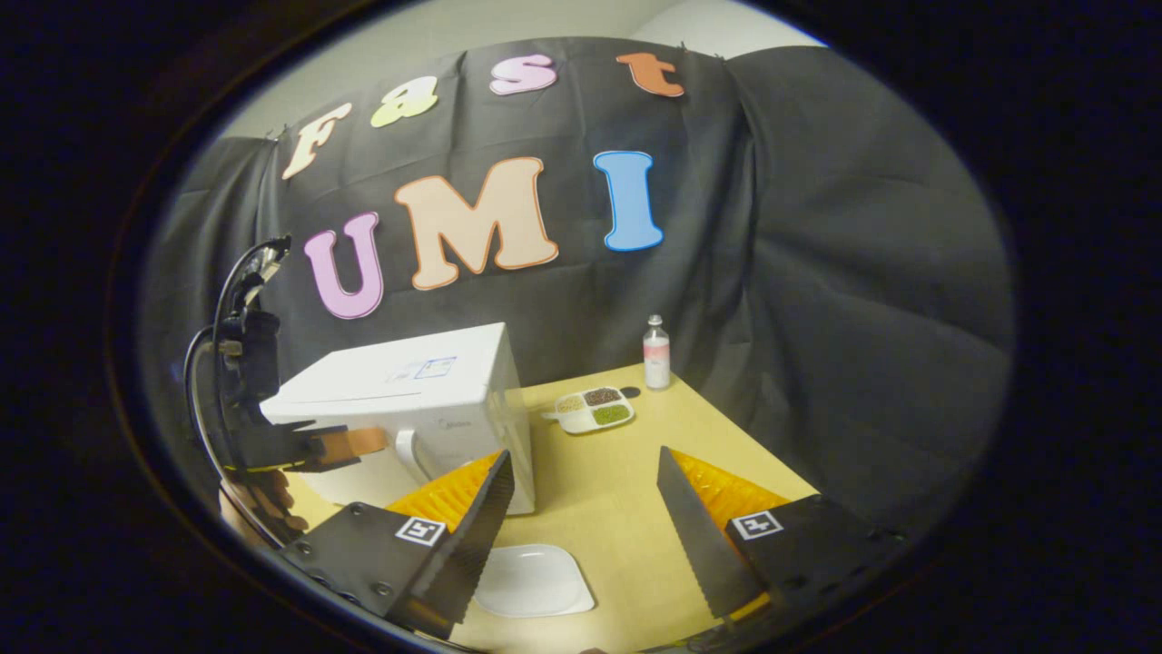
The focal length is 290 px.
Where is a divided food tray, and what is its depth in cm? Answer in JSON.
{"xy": [592, 410], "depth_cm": 63.6}
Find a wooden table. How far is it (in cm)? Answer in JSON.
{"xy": [627, 490], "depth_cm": 40.0}
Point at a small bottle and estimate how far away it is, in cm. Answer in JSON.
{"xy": [656, 351], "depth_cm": 66.0}
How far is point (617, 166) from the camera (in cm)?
62.7
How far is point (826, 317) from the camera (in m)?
0.589
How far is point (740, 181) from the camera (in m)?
0.692
